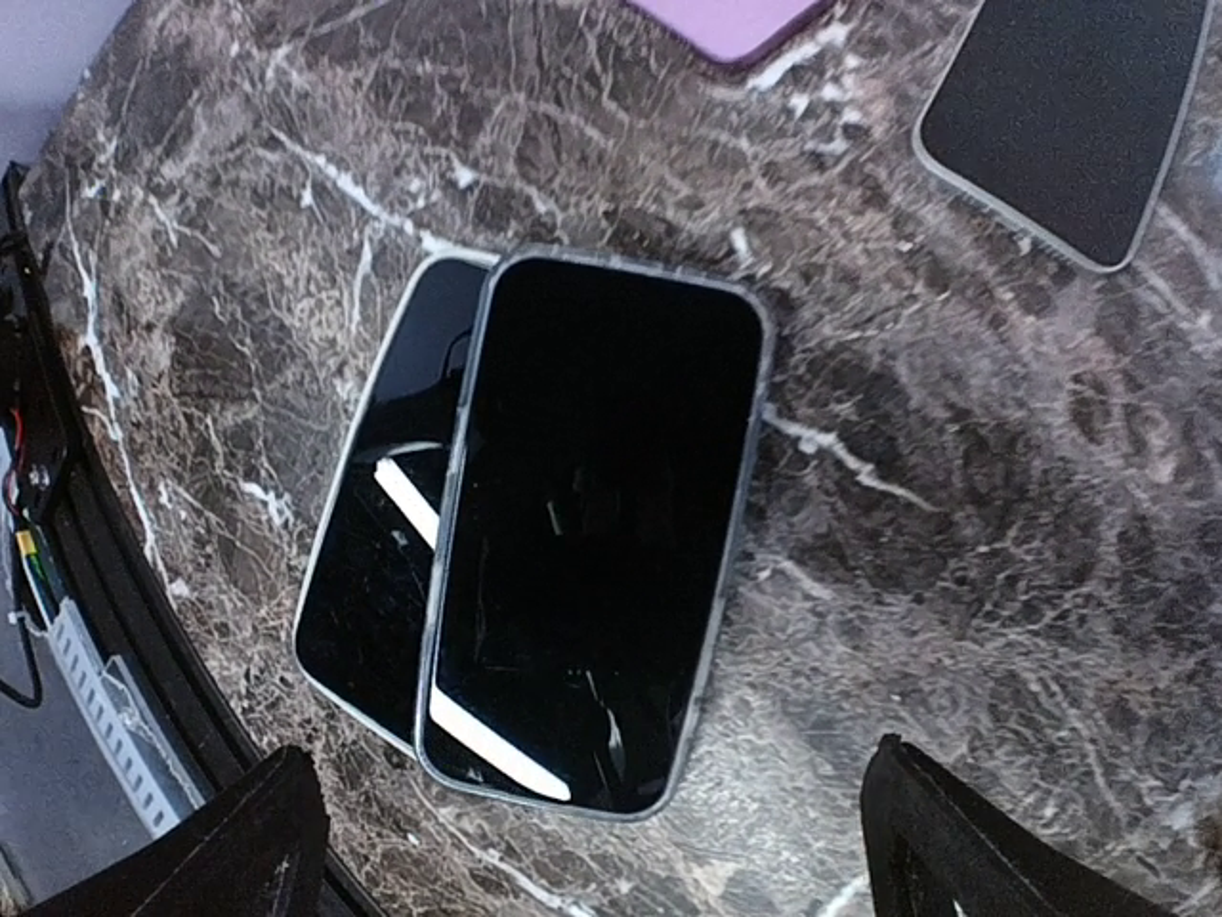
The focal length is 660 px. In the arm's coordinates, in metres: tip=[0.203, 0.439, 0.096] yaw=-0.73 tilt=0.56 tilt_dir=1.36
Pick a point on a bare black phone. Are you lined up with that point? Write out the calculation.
Bare black phone: at (617, 373)
Where the gripper would land: (680, 670)
Error right in the image ≈ -0.013 m
Error up in the image ≈ 0.077 m
Image right, in the arm's axes = (cos(yaw), sin(yaw)) = (cos(-0.73), sin(-0.73)) = (0.745, -0.667)
Image up, in the arm's axes = (-sin(yaw), cos(yaw)) = (0.667, 0.745)
Move = error right × image right + error up × image up = -0.013 × (0.745, -0.667) + 0.077 × (0.667, 0.745) = (0.042, 0.066) m
Target = tip + move = (0.203, 0.439) + (0.042, 0.066) = (0.245, 0.505) m
Length of the move = √(0.042² + 0.066²) = 0.078 m
Lined up (within 0.02 m)? 0.078 ≥ 0.02, so no
